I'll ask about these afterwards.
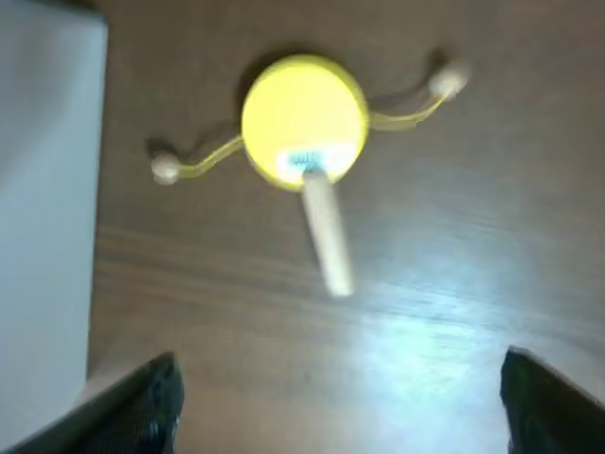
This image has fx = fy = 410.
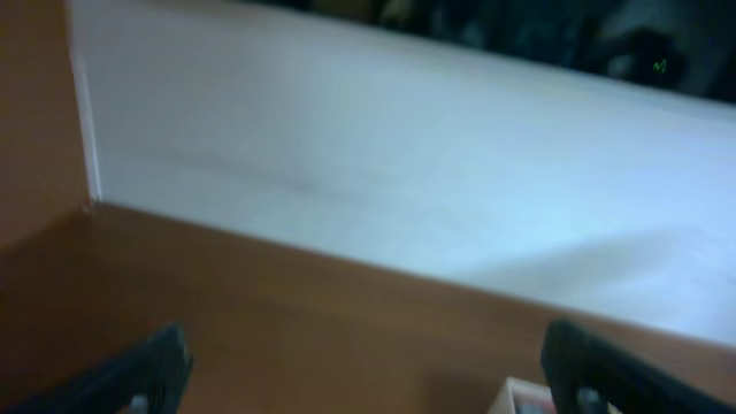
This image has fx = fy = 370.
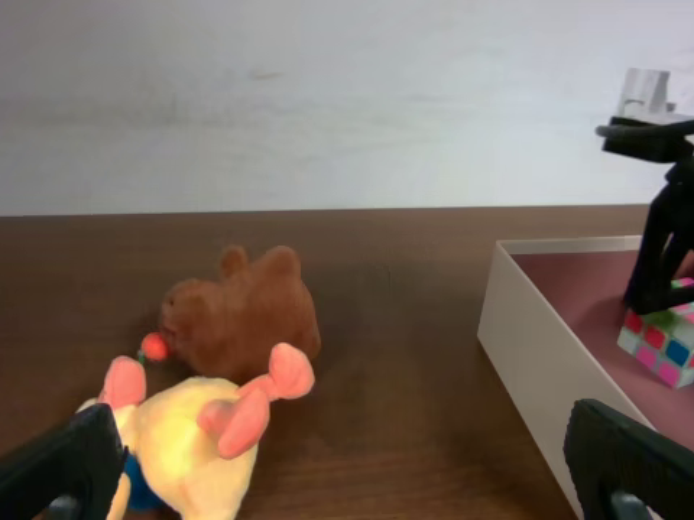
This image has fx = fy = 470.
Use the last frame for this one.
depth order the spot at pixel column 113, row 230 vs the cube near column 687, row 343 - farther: spot at pixel column 113, row 230
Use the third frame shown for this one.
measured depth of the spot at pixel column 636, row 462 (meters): 0.073
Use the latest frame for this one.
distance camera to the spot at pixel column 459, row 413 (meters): 0.325
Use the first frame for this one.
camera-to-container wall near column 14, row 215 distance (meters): 0.143
